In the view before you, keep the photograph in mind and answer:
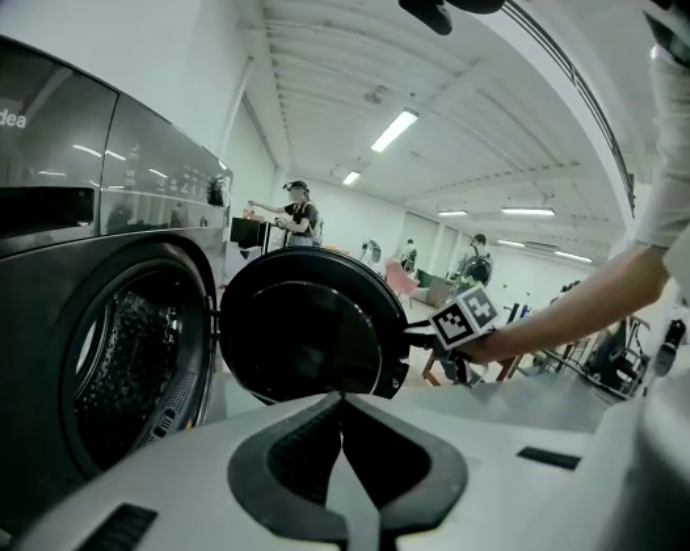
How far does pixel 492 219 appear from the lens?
497.5 cm

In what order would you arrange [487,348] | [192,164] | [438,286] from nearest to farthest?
[192,164] → [487,348] → [438,286]

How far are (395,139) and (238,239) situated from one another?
3043 millimetres

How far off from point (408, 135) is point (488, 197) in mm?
2634

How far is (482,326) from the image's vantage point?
24.3cm

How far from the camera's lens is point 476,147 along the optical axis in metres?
2.50

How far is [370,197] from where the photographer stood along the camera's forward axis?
562.5 cm

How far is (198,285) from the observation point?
1.207 feet

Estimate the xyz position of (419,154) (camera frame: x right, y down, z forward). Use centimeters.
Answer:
(139.2, -231.1, 337.7)

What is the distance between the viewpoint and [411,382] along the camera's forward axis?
4.284 feet

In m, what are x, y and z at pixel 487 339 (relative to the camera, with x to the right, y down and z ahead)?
(0.235, 0.099, 0.275)

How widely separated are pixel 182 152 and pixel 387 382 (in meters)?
0.55

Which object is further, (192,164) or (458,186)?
(458,186)

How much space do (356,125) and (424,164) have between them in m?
1.67

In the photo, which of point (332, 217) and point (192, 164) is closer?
point (192, 164)

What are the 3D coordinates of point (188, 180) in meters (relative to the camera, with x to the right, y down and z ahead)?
(-0.230, -0.148, 0.237)

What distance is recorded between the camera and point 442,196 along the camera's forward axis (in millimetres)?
4719

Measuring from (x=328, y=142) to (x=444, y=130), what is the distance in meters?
2.32

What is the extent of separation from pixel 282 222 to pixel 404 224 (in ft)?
14.30

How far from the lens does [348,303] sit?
0.39 metres

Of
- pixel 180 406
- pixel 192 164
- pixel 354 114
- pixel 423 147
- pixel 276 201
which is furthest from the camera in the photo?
pixel 276 201

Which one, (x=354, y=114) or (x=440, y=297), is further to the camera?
(x=440, y=297)

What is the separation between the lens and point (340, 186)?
18.281 ft
